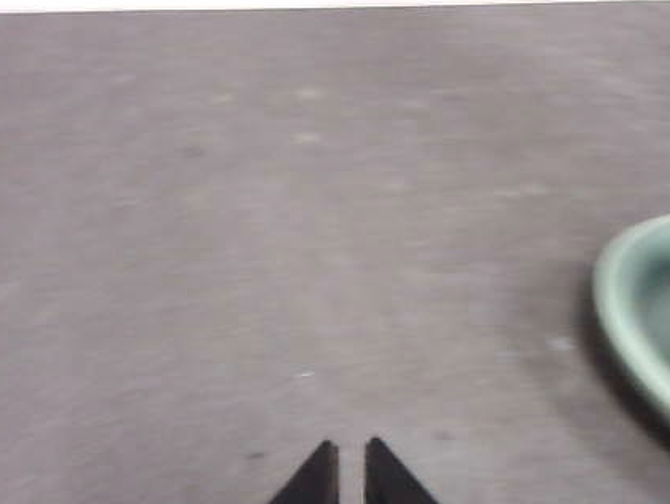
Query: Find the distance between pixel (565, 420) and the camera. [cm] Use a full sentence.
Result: Pixel (565, 420) lies at roughly 29.2 cm from the camera.
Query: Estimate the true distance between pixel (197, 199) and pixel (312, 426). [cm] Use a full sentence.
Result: Pixel (312, 426) lies at a distance from pixel (197, 199) of about 18.1 cm.
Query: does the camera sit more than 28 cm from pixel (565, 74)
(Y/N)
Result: Y.
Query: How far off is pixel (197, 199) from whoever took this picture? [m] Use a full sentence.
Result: In this image, the depth of pixel (197, 199) is roughly 0.417 m.
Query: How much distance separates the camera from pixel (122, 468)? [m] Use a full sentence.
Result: The estimated depth of pixel (122, 468) from the camera is 0.262 m.
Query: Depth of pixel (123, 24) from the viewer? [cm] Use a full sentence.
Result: The distance between the lens and pixel (123, 24) is 64.2 cm.
